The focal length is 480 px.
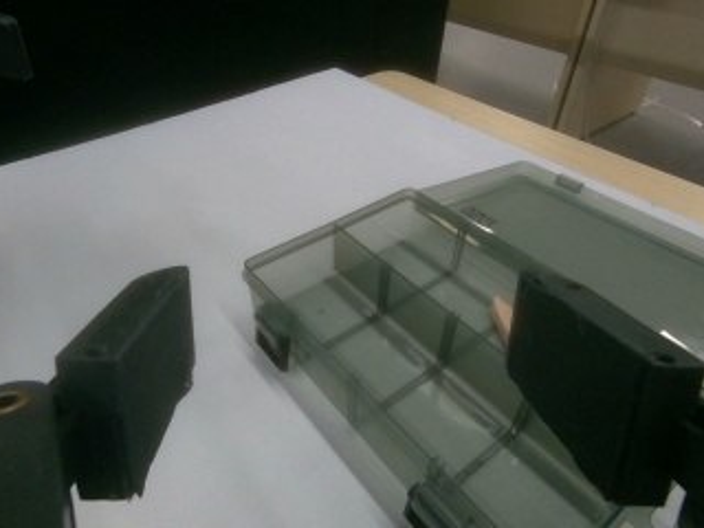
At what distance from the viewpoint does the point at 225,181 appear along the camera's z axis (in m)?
0.408

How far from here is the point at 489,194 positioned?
38.3 cm

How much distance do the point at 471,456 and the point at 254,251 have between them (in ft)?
0.635

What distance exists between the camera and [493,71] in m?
2.495

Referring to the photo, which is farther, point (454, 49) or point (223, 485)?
point (454, 49)

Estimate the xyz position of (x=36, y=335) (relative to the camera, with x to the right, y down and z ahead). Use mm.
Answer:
(-190, 43, 270)

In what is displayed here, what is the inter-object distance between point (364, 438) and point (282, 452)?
0.039 metres

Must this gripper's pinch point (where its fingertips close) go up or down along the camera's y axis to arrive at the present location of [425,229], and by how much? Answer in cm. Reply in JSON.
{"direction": "up", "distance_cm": 3.0}

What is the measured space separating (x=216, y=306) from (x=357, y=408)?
124mm

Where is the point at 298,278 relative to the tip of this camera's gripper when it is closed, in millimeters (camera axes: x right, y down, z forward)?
(-32, 2, 183)

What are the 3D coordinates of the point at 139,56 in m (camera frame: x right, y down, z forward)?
(-0.362, -0.356, 0.783)

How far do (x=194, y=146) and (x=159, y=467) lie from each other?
325mm

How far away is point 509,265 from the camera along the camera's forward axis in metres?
0.289

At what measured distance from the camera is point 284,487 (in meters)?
0.212

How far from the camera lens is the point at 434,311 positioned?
249 mm

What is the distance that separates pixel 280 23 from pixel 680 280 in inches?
35.81

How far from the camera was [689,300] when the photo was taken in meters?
0.306

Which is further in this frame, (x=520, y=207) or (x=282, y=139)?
(x=282, y=139)

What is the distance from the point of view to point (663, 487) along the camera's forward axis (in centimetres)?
7.0

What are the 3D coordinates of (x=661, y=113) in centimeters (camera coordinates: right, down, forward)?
(125.6, -61.6, 206.7)

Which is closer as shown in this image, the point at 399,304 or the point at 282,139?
the point at 399,304

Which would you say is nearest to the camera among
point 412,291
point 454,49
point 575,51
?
point 412,291

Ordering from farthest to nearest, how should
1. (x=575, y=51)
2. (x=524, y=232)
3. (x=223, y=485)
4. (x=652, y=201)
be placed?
(x=575, y=51) → (x=652, y=201) → (x=524, y=232) → (x=223, y=485)

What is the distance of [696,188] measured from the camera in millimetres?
451

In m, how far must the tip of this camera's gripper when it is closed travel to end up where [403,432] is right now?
0.099

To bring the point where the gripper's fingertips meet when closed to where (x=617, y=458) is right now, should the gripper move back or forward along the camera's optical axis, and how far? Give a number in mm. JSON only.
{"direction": "back", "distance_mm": 43}

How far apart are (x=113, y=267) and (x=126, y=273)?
1.4cm
